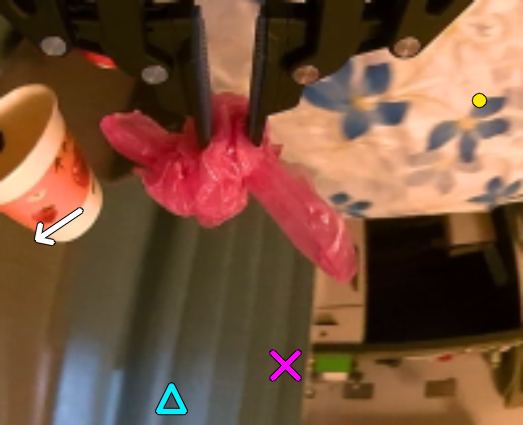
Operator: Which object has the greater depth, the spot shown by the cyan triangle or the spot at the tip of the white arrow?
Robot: spot shown by the cyan triangle
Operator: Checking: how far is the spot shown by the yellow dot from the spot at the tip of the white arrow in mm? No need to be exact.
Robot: 596
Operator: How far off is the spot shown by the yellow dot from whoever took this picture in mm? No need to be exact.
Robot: 248
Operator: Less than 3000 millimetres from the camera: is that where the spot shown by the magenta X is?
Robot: yep
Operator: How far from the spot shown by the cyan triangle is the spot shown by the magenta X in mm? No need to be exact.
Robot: 555
